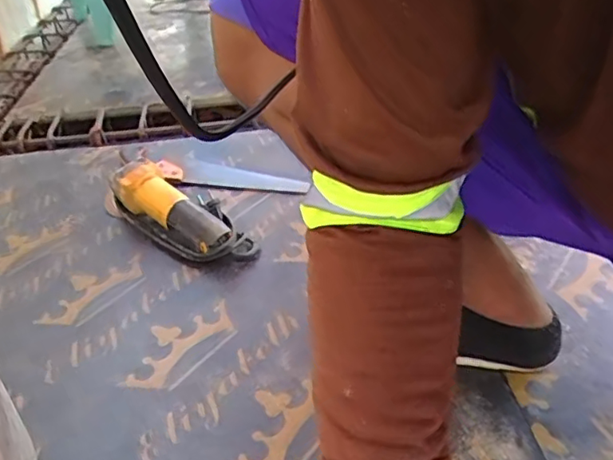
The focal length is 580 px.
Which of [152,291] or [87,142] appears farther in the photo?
[87,142]

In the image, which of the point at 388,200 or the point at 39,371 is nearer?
the point at 388,200

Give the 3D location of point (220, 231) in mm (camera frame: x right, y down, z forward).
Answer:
(-121, 2, 816)

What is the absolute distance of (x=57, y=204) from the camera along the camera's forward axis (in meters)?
1.04

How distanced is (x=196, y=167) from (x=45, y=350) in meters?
0.46

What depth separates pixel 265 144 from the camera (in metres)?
1.13

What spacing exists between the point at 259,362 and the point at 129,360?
0.520ft

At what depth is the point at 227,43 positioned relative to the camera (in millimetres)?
457

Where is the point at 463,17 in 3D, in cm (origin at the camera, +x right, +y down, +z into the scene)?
(7.1, -9.7, 26.7)

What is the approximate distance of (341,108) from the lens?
0.31 metres

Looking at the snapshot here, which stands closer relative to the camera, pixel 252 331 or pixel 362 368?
pixel 362 368

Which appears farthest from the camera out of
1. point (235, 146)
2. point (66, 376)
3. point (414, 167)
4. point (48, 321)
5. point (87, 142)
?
point (87, 142)

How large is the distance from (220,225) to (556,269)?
1.534 ft

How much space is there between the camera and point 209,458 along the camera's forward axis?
586 mm

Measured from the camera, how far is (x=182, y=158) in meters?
1.11

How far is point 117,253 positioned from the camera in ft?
2.88

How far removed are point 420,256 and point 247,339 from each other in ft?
1.37

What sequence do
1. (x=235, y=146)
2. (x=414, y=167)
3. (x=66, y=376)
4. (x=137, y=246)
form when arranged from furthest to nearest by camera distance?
(x=235, y=146), (x=137, y=246), (x=66, y=376), (x=414, y=167)

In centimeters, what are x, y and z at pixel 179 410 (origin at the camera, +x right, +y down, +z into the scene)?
(-13.9, 19.7, 63.5)

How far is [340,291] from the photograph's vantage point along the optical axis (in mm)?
342

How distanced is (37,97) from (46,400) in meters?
1.15

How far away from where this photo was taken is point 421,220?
34.3cm

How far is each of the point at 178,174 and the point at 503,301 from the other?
64.3cm
